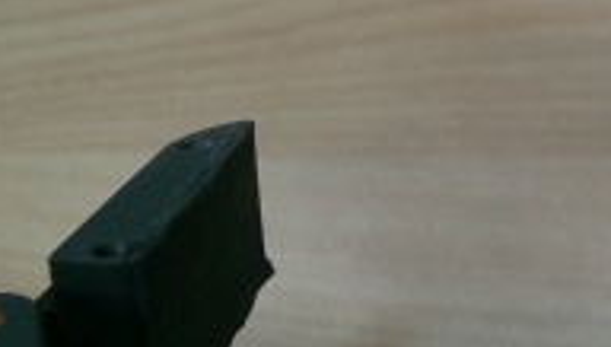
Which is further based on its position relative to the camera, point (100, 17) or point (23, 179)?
point (100, 17)

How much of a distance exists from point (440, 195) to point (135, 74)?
8.4 centimetres

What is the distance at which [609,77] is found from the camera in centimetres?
12.6

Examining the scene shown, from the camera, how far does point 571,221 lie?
0.380 ft

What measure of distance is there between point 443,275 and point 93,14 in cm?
12.1

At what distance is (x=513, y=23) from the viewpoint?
141 millimetres

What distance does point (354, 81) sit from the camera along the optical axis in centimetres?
14.9

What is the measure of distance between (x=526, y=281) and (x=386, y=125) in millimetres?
44

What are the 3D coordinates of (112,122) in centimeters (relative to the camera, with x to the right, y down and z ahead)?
(-4.2, -1.2, 16.9)

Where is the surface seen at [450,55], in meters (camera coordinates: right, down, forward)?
(0.031, -0.025, 0.143)

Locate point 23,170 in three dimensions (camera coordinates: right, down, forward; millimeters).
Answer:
(-62, -1, 172)

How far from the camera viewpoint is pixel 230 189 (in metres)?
0.09

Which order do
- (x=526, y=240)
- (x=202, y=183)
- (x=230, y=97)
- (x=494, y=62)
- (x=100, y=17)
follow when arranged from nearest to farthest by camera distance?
1. (x=202, y=183)
2. (x=526, y=240)
3. (x=494, y=62)
4. (x=230, y=97)
5. (x=100, y=17)

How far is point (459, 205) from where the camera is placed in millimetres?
126

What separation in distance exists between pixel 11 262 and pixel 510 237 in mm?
103

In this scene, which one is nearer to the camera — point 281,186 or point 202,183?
point 202,183

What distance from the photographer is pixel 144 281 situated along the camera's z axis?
0.07 m

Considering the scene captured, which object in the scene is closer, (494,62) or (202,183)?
(202,183)

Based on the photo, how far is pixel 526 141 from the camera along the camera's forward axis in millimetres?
126

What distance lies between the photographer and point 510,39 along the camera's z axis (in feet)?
0.46

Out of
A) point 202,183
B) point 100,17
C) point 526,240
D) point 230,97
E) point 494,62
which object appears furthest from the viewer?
point 100,17

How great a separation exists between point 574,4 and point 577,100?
25 mm

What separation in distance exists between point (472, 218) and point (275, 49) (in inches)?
2.56
